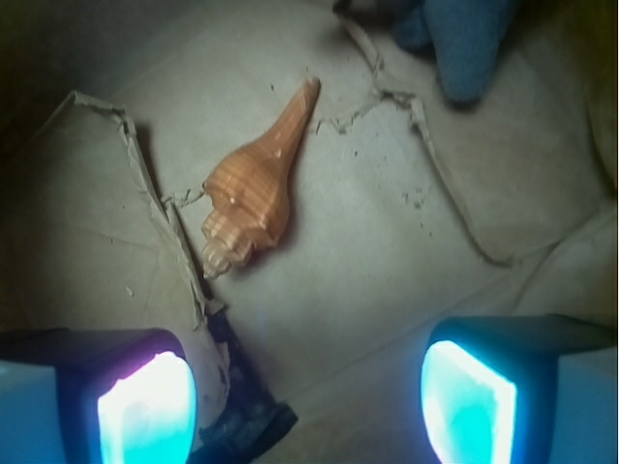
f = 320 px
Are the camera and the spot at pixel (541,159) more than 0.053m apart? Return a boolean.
True
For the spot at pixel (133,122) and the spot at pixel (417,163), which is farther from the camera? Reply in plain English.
The more distant is the spot at pixel (133,122).
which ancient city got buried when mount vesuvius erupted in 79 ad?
pompeii was buried by that eruption, along with nearby herculaneum.
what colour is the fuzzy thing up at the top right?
a dusty blue
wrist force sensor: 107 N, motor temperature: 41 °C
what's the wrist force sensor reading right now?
the wrist force sensor reads 107 N.
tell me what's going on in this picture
a spiral, orange-brown seashell is lying on a pale, creased surface with torn, ragged edges. a fuzzy blue thing pokes in at the top, and the two gripper fingers at the bottom are glowing bright cyan with a bit of purple. the lighting is dim around the edges.
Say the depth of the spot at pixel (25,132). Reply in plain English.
0.147m.
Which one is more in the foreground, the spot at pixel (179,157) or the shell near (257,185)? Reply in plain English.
The nearer one is the shell near (257,185).
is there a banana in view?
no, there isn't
